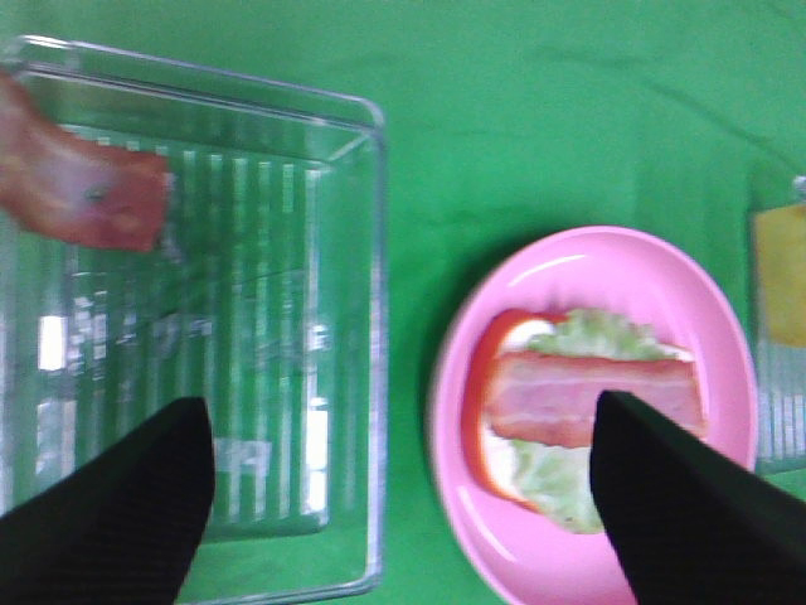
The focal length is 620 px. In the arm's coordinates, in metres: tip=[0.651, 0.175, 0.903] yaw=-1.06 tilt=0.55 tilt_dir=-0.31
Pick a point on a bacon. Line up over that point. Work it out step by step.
Bacon: pixel (73, 189)
Where the gripper would land: (233, 344)
Error right in the picture ≈ -0.062 m
Error up in the picture ≈ 0.063 m
Picture right, in the arm's axes = (cos(yaw), sin(yaw)) = (cos(-1.06), sin(-1.06)) = (0.489, -0.872)
Picture up, in the arm's axes = (-sin(yaw), cos(yaw)) = (0.872, 0.489)
Move = error right × picture right + error up × picture up = -0.062 × (0.489, -0.872) + 0.063 × (0.872, 0.489) = (0.025, 0.085) m
Target = tip + move = (0.651, 0.175) + (0.025, 0.085) = (0.676, 0.260) m
Distance to move = √(0.025² + 0.085²) = 0.089 m
Lined up already (within 0.02 m)? 0.089 ≥ 0.02, so no
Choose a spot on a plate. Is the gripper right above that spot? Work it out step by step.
Plate: pixel (620, 270)
Where the gripper would land: (233, 344)
Error right in the picture ≈ 0.210 m
Error up in the picture ≈ 0.037 m
Picture right, in the arm's axes = (cos(yaw), sin(yaw)) = (cos(-1.06), sin(-1.06)) = (0.489, -0.872)
Picture up, in the arm's axes = (-sin(yaw), cos(yaw)) = (0.872, 0.489)
Move = error right × picture right + error up × picture up = 0.210 × (0.489, -0.872) + 0.037 × (0.872, 0.489) = (0.135, -0.165) m
Target = tip + move = (0.651, 0.175) + (0.135, -0.165) = (0.786, 0.010) m
Distance to move = √(0.135² + (-0.165)²) = 0.213 m
Lined up (within 0.02 m)? 0.213 ≥ 0.02, so no
